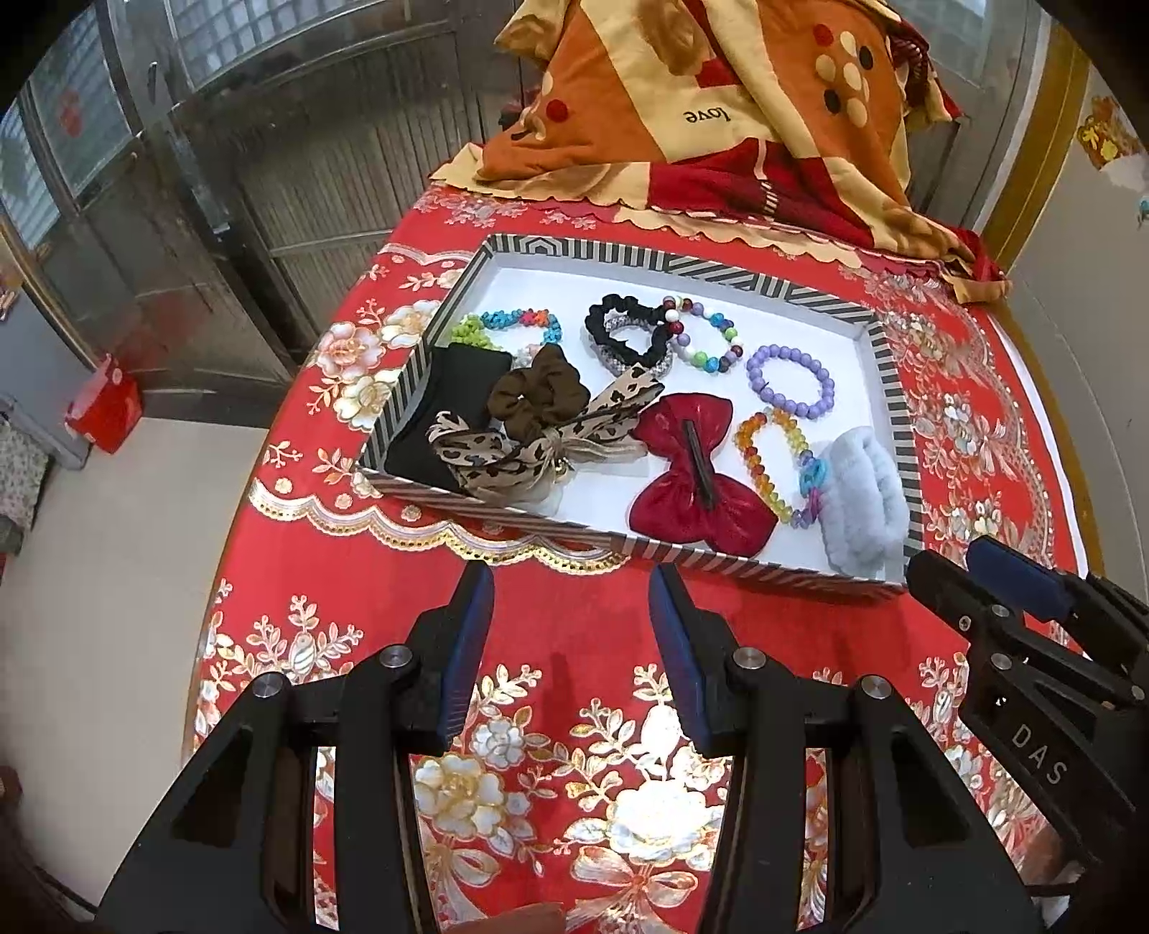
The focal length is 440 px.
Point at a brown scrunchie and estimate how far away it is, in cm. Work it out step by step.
Location: (539, 392)
Edges: (515, 369), (557, 426)
Apparent size = √((557 − 515)² + (426 − 369)²) = 71 px
Actual size ≈ 3.9 cm
Distance from the camera = focal length × actual size / apparent size = 440 × 3.9 / 71 = 24.2 cm
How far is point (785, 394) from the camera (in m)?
0.28
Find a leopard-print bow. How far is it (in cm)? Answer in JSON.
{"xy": [532, 446], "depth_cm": 22.6}
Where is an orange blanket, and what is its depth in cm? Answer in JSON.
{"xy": [719, 108], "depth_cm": 37.8}
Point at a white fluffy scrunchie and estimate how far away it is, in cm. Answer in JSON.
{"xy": [862, 504], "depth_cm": 19.9}
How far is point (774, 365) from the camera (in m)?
0.30
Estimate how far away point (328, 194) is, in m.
0.70
